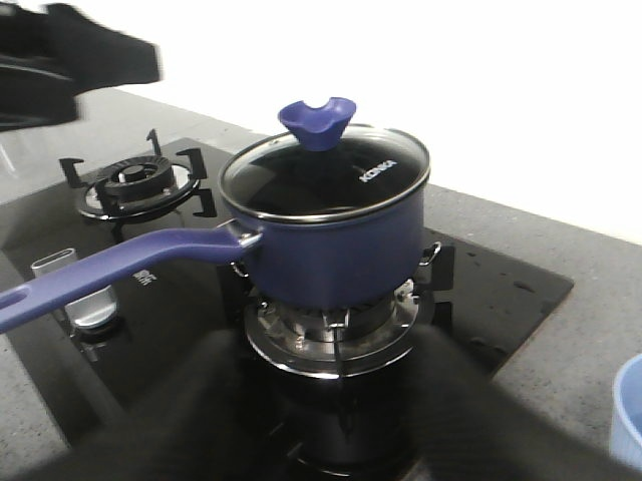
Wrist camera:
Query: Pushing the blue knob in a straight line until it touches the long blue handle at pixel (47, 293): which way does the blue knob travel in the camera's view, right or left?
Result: left
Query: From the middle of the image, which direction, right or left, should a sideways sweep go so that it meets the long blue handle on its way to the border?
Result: left
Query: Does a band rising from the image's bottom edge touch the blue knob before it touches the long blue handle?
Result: no
